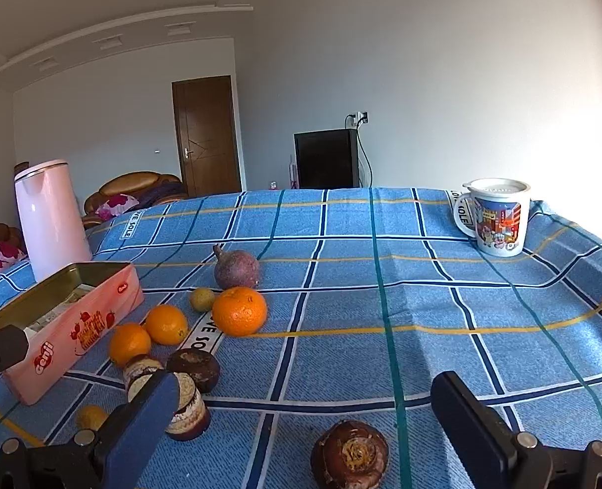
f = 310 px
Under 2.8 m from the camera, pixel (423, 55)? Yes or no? yes
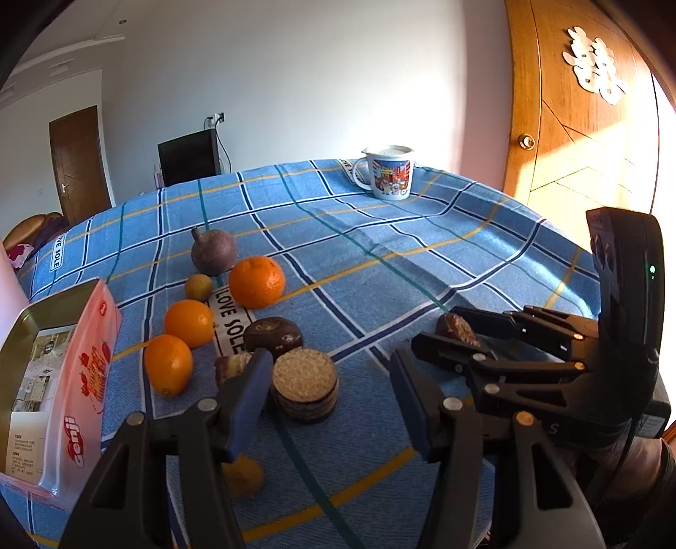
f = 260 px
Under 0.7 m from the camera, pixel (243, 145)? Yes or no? no
